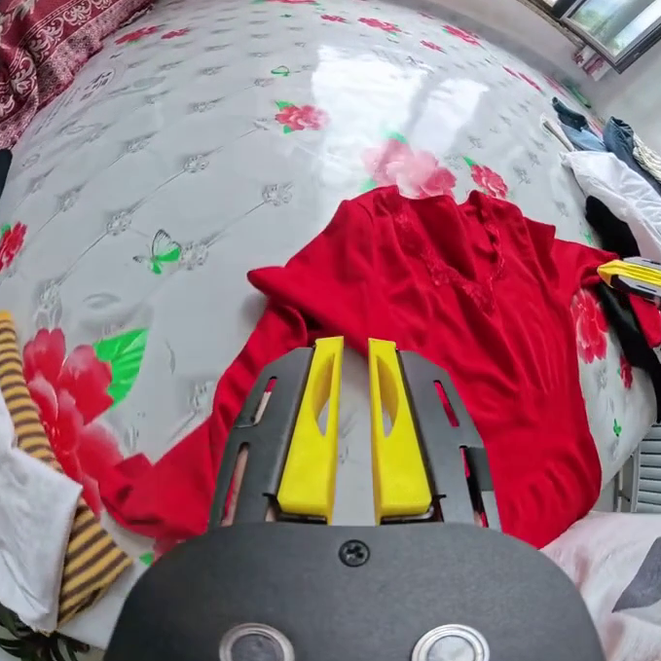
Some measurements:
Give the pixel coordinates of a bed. 211,128
